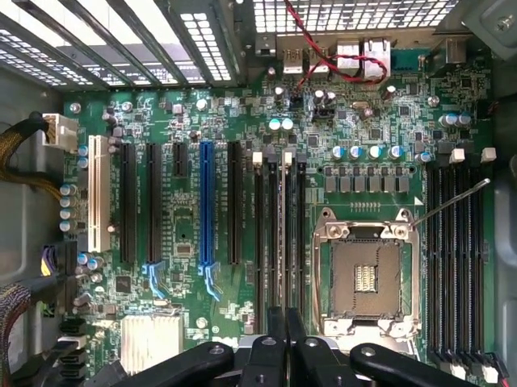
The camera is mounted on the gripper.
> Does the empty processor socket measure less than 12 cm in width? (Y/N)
Y
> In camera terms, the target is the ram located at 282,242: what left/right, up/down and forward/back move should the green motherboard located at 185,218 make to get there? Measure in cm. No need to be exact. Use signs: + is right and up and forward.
[+7, -2, -1]
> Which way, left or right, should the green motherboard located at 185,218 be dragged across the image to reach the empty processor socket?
right
